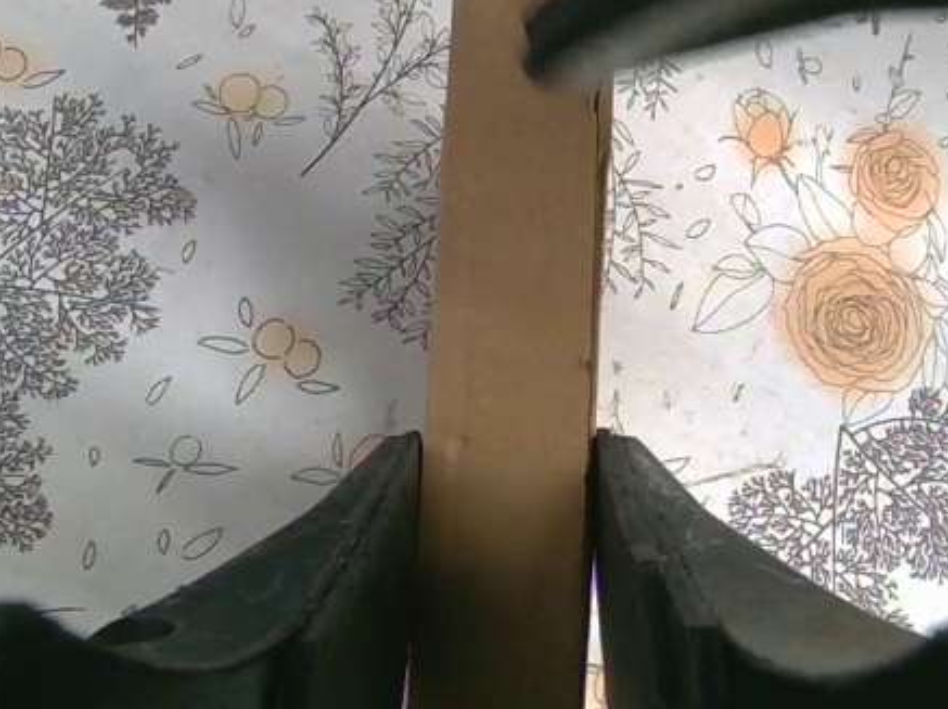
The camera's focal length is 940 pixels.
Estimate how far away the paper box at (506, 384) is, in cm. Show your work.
Real size ≈ 2.3 cm
Opposite edges: (428, 381), (592, 389)
Size in the image = √((592 - 428)² + (389 - 381)²) = 164 px
Depth = focal length · real size / size in the image = 940 · 2.3 / 164 = 13.2 cm
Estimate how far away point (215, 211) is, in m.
0.219
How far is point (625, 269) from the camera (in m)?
0.234
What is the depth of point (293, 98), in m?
0.227
